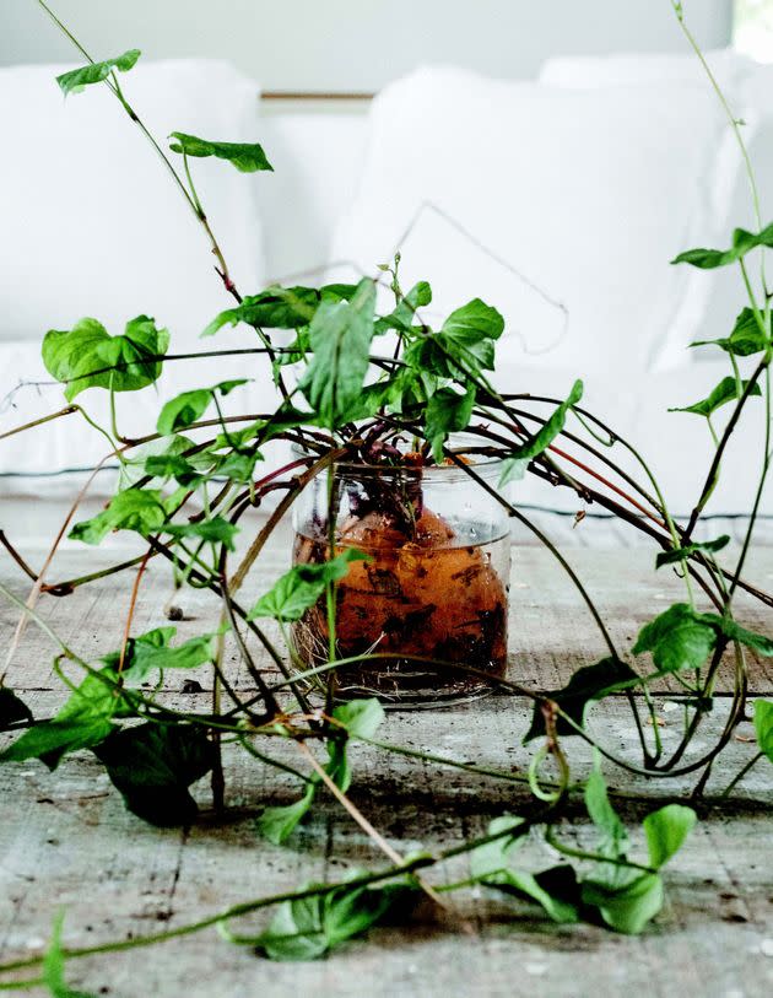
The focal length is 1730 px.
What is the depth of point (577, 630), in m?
1.127
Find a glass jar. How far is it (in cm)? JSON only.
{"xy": [409, 578], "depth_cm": 95.0}
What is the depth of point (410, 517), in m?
0.958
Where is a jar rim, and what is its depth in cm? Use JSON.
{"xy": [425, 470], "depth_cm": 94.6}
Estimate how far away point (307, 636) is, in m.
0.995
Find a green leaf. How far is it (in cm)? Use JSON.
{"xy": [329, 920], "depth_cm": 74.0}
